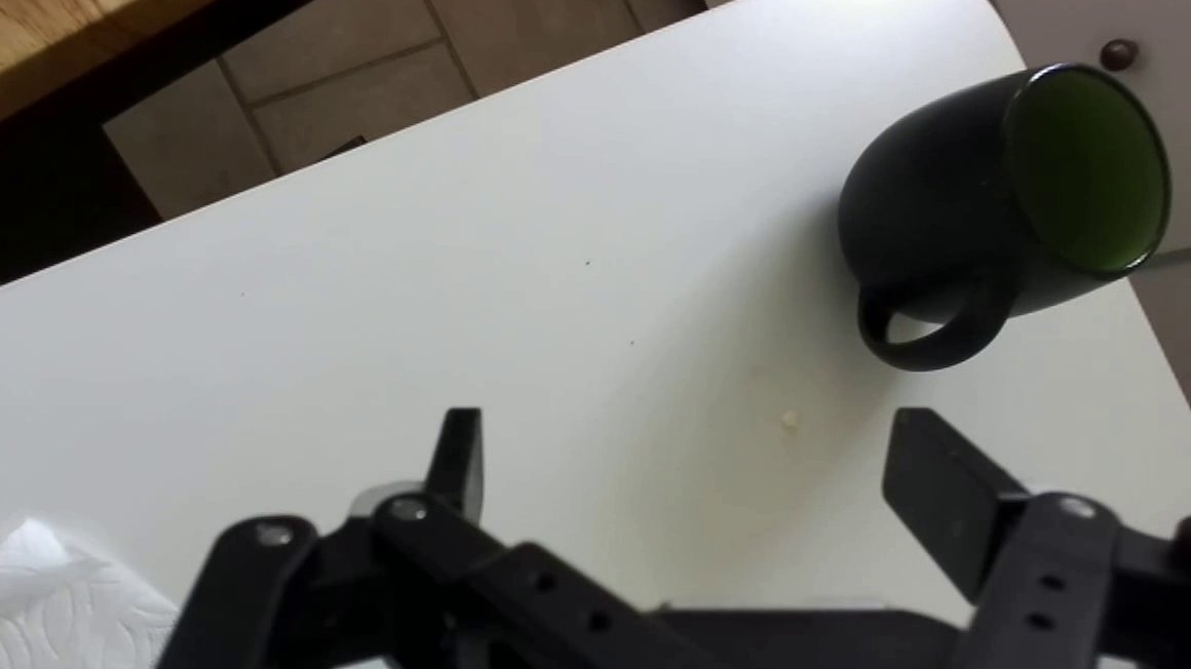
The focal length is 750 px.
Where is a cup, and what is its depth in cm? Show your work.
Position in the image: (1006, 195)
Endpoints: (939, 99), (1047, 305)
Apparent span = √((1047 - 939)² + (305 - 99)²) = 233 px
Real span ≈ 9.7 cm
Distance from the camera = focal length × real span / apparent span = 750 × 9.7 / 233 = 31.2 cm
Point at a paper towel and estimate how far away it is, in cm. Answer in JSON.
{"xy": [34, 643], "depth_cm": 26.5}
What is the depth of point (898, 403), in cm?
38.9
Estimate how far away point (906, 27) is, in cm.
41.7
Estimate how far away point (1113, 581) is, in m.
0.096
